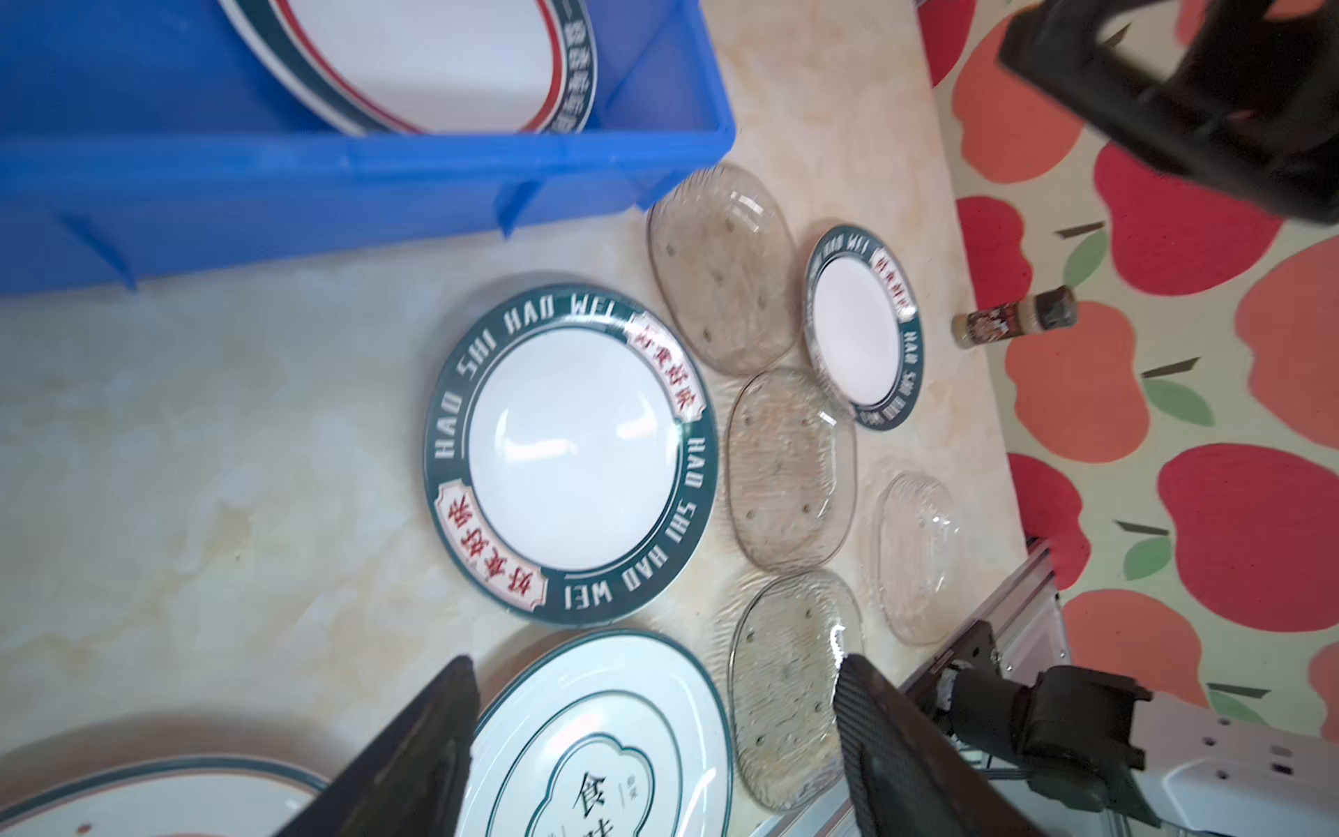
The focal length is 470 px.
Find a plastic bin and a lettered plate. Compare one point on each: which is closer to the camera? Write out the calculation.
Plastic bin: at (169, 167), depth ≈ 12.5 cm
Lettered plate: at (392, 65), depth ≈ 23.0 cm
Compare the depths: 12.5 < 23.0
Closer to the camera: plastic bin
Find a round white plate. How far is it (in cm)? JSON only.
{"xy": [202, 794], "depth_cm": 17.9}
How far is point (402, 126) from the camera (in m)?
0.228
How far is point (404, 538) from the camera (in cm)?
22.9
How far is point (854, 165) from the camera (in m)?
0.482
